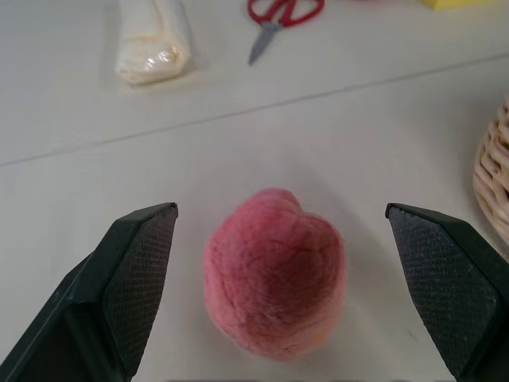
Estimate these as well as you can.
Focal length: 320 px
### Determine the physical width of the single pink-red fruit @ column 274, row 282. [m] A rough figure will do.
0.06 m

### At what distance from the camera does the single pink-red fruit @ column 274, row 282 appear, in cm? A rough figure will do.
11 cm

